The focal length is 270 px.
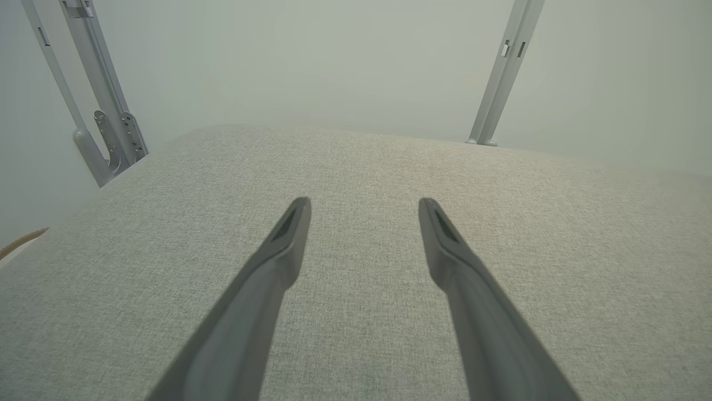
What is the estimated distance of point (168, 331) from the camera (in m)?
0.16

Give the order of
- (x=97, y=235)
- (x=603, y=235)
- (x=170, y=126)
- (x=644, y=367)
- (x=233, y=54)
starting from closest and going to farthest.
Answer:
(x=644, y=367)
(x=97, y=235)
(x=603, y=235)
(x=233, y=54)
(x=170, y=126)

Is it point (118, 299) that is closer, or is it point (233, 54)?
point (118, 299)

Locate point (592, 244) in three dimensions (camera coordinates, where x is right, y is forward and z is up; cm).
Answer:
(21.3, 24.3, -4.7)

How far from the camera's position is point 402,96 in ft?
2.12

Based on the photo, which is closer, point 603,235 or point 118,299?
point 118,299

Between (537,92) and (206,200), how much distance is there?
2.396 feet

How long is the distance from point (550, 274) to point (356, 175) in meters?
0.20

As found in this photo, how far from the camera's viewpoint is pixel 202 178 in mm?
282

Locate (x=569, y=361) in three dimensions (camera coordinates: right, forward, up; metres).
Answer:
(0.129, 0.162, -0.103)

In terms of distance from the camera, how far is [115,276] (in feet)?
0.60

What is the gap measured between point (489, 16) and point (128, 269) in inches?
27.15

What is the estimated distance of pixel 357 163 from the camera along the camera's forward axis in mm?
325

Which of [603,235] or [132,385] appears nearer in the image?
[132,385]

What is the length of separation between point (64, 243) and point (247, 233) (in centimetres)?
14.6

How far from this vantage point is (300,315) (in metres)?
0.17

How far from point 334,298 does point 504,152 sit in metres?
0.33

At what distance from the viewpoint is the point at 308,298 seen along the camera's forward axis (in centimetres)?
18.1

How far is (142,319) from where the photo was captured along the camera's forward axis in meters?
0.16

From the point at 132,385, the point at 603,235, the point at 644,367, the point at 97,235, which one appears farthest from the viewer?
the point at 603,235

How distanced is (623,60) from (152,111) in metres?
1.13

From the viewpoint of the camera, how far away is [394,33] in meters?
0.56

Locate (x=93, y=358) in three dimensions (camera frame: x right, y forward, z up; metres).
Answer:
(-0.150, 0.143, -0.093)
